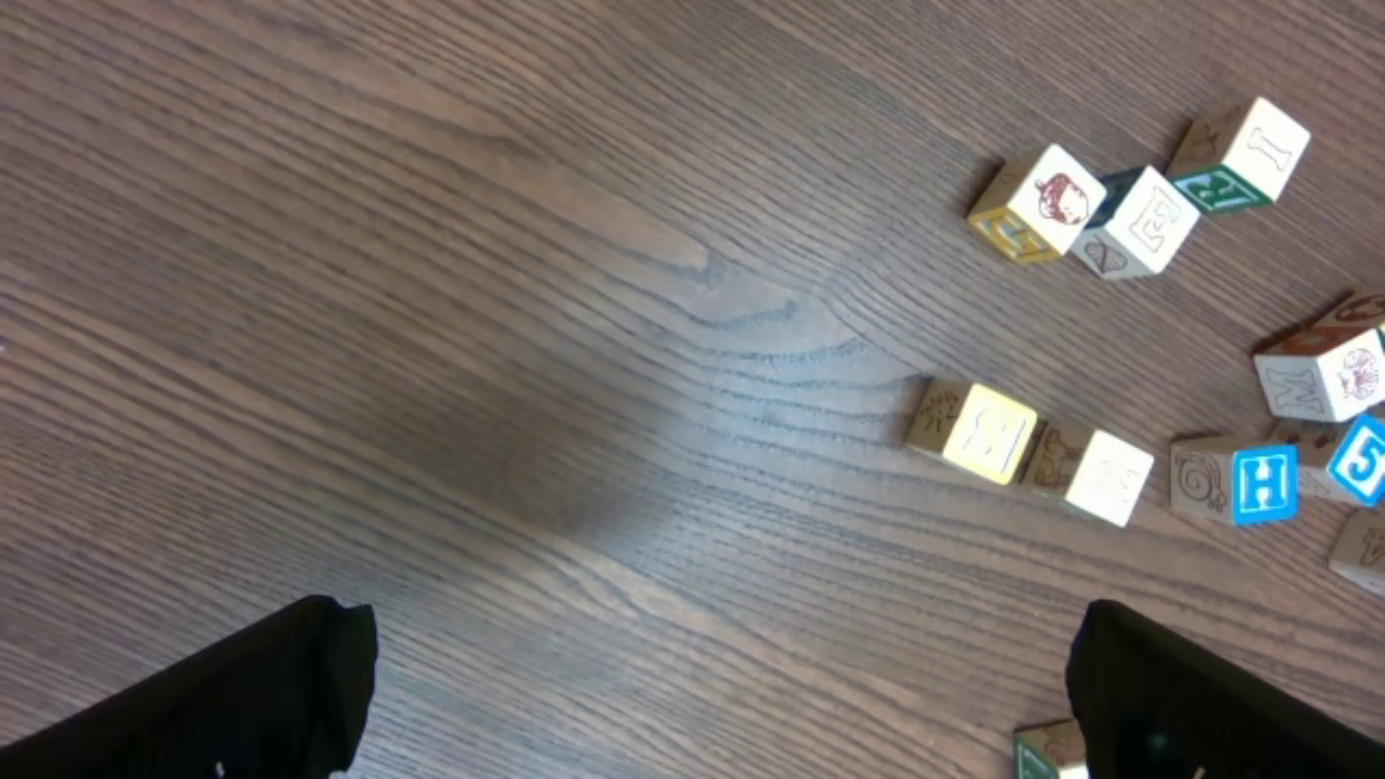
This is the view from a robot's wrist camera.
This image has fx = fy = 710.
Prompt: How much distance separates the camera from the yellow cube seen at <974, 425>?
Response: 26.0 centimeters.

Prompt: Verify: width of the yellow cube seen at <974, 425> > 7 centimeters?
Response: No.

